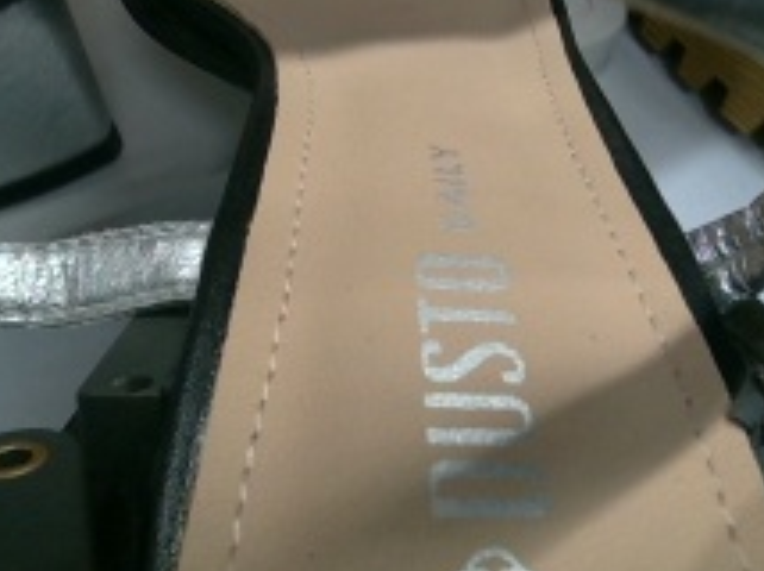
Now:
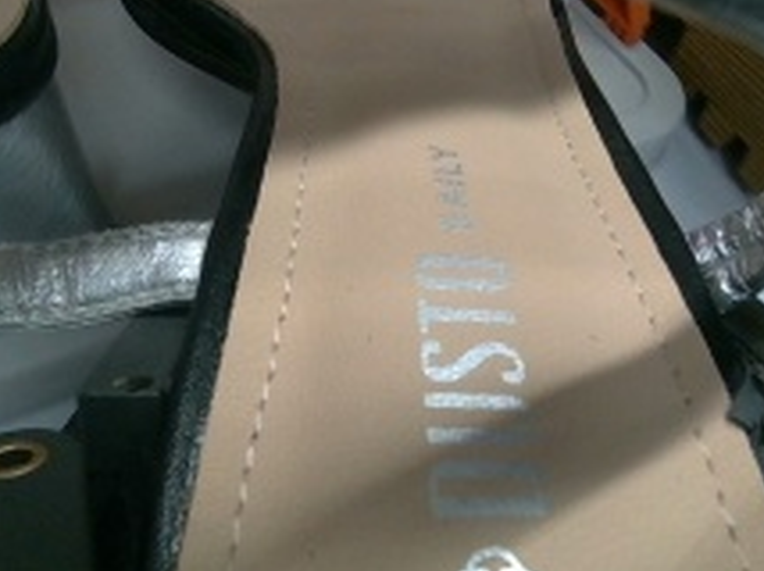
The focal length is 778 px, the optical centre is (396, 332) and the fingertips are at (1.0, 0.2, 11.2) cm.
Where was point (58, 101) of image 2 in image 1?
out of view
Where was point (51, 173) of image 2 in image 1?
[57, 58]
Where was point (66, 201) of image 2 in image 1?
[70, 88]
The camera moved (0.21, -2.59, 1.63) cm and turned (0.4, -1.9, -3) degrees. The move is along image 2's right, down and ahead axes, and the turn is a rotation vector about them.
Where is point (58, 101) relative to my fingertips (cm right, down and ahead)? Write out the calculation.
In image 1: out of view, so can't triangulate
Depth ~ 12.5 cm
Right of the camera = (x - centre x) * depth / focal length = (58 - 396) * 12.5 / 778 = -5.4 cm
Down from the camera = (y - centre y) * depth / focal length = (101 - 332) * 12.5 / 778 = -3.7 cm
From the fingertips = (right, down, depth) - fingertips = (-5.4, -3.7, 12.5) - (1.0, 0.2, 11.2) = (-6.4, -3.9, 1.3) cm
Between the fingers? no
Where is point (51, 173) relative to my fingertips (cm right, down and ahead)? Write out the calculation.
In image 1: (57, 58)
Lens distortion: small
Without the rotation = (57, 58) rotated by (-0.4, 1.9, 3) degrees = (102, 51)
Parallax in y = 51 - 173 = -122 px
Pixels from centre = 51 - 332 = -281 px
Depth = (focal length * move down - pixels from centre * move ahead) / parallax = (778 * (-2.59) - (-281) * 1.63) / (-122) = (-2015.02 - (-458.03)) / (-122) = -1556.99 / (-122) = 12.8 cm
Right of the camera = (x - centre x) * depth / focal length = (51 - 396) * 12.8 / 778 = -5.7 cm
Down from the camera = (y - centre y) * depth / focal length = (173 - 332) * 12.8 / 778 = -2.6 cm
From the fingertips = (right, down, depth) - fingertips = (-5.7, -2.6, 12.8) - (1.0, 0.2, 11.2) = (-6.7, -2.8, 1.6) cm
Between the fingers? no
